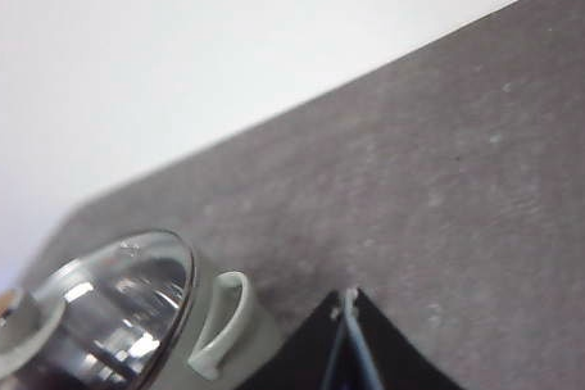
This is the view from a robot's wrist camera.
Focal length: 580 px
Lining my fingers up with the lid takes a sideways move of 206 millimeters to the left.
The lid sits 494 millimeters from the camera.
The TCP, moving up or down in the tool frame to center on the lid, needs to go 226 millimeters down.
